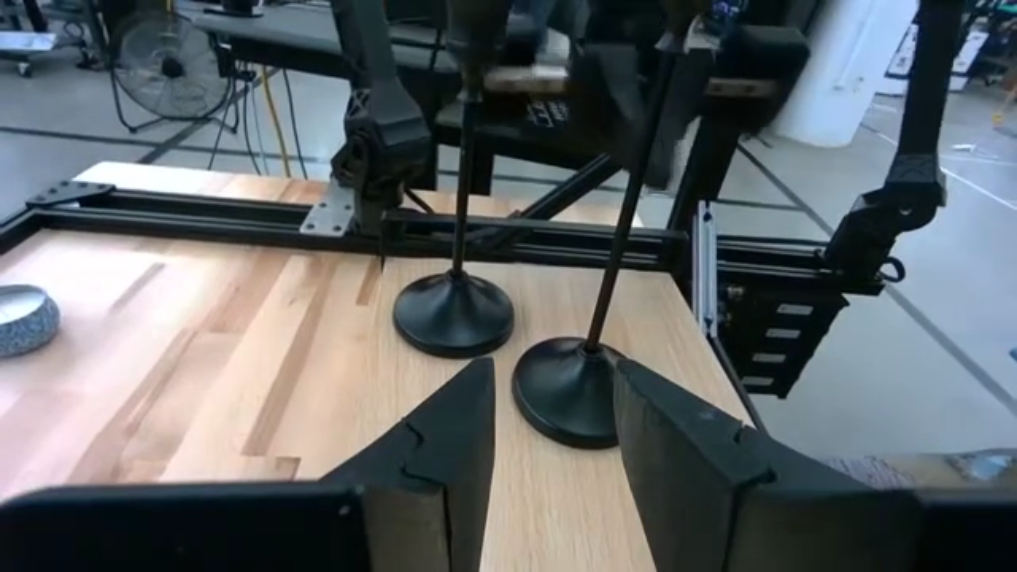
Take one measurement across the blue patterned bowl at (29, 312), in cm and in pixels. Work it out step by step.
Actual span ≈ 5.7 cm
Edge pixels: (30, 286), (30, 351)
Span in the image = 351 - 286 = 65 px
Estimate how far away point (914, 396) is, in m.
1.65
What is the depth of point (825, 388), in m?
1.63
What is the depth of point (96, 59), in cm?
343.6
